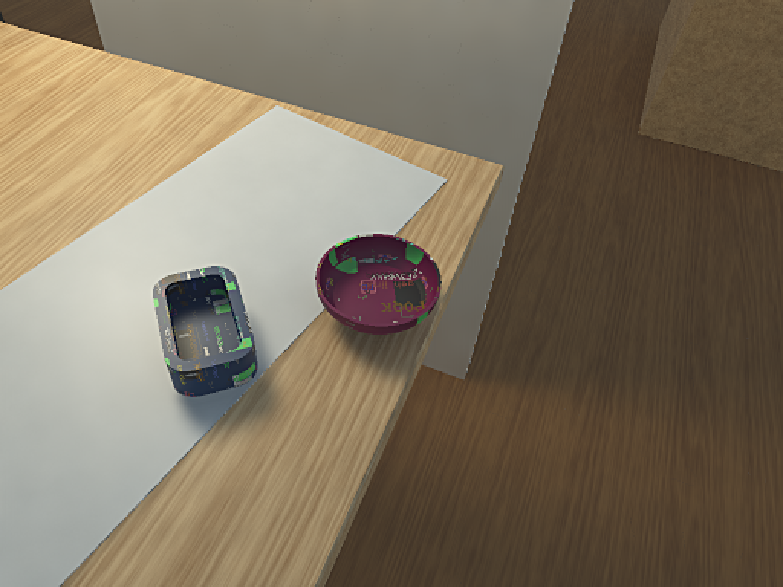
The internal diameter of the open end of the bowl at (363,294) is 9 centimeters.
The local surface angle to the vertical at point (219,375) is 0°.
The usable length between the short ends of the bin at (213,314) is 8 centimeters.
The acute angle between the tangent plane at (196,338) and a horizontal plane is 0°.
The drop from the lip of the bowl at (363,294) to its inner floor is 2 centimeters.
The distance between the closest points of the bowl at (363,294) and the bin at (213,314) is 6 centimeters.
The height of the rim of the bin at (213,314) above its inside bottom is 2 centimeters.
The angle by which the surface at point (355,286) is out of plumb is 90°.
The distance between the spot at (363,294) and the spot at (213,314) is 12 centimeters.
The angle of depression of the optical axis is 48°.
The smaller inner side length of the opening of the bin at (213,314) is 4 centimeters.
